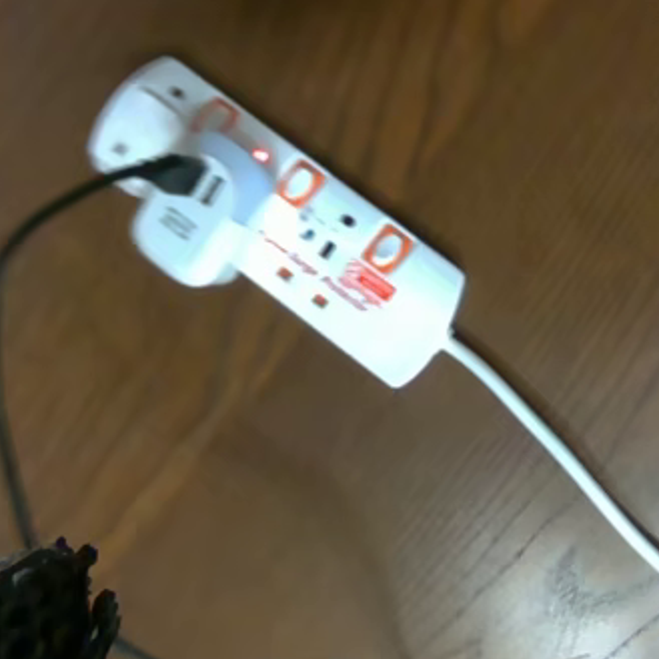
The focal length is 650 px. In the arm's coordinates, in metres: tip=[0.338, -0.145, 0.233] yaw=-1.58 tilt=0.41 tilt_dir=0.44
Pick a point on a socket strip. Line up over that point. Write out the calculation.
Socket strip: pixel (333, 257)
Where the gripper would land: (478, 385)
Error right in the picture ~ -0.070 m
Error up in the picture ~ 0.064 m
Picture right, in the arm's axes = (cos(yaw), sin(yaw)) = (cos(-1.58), sin(-1.58)) = (-0.009, -1.000)
Picture up, in the arm's axes = (-sin(yaw), cos(yaw)) = (1.000, -0.009)
Move = error right * picture right + error up * picture up = -0.070 * (-0.009, -1.000) + 0.064 * (1.000, -0.009) = (0.065, 0.069) m
Goal = tip + move = (0.338, -0.145) + (0.065, 0.069) = (0.403, -0.076) m
Distance to move = sqrt(0.065**2 + 0.069**2) = 0.095 m
Lined up already (within 0.02 m)? 0.095 >= 0.02, so no
